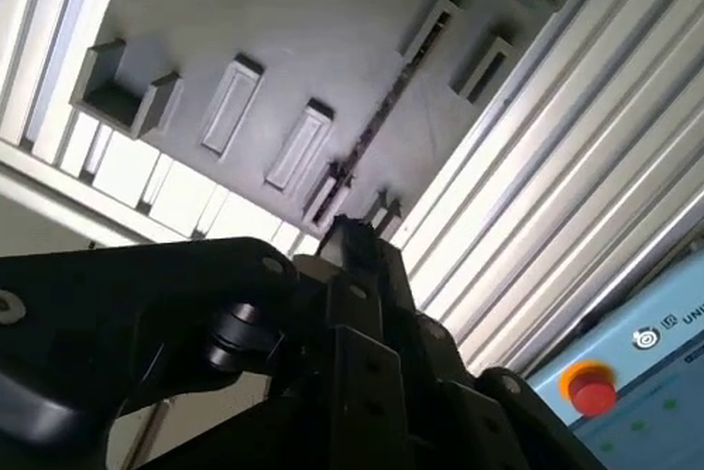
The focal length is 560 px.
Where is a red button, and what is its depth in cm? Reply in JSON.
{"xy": [593, 395], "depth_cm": 36.8}
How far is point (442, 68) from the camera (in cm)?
31.3
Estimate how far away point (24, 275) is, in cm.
8.1
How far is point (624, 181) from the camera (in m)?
0.348
